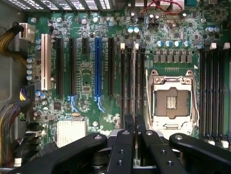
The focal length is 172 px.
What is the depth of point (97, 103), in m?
0.260
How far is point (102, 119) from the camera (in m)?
0.272
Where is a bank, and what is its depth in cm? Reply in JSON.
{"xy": [132, 74], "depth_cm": 26.6}
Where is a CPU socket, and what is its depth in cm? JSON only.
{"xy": [171, 100], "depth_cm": 26.7}
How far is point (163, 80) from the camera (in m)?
0.266
